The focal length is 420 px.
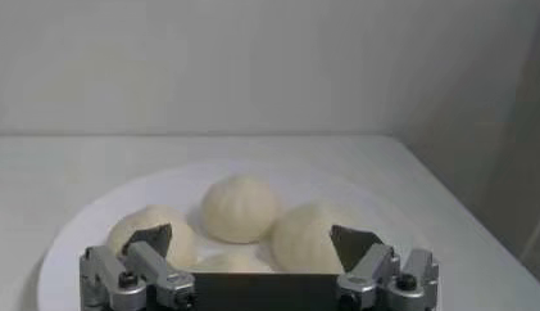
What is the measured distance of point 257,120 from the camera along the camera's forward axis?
616mm

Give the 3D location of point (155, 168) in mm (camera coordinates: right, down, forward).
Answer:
(-152, 18, 547)

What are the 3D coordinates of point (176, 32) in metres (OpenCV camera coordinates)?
(-0.127, -0.165, 0.551)

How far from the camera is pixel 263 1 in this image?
54.5cm

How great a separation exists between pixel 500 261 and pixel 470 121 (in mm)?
278

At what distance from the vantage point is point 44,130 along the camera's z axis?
59.0 cm

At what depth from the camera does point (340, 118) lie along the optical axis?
0.628 m

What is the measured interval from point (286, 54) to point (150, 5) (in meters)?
0.194

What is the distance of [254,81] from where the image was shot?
0.590 metres

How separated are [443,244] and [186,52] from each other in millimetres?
389

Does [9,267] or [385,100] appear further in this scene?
[385,100]

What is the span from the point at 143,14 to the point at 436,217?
1.442 feet

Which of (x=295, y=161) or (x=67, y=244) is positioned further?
(x=295, y=161)

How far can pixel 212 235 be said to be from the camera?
15.46 inches

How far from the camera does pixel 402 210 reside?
503 mm

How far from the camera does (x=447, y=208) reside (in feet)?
1.676

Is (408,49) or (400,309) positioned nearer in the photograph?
(400,309)

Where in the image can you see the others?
(241,207)
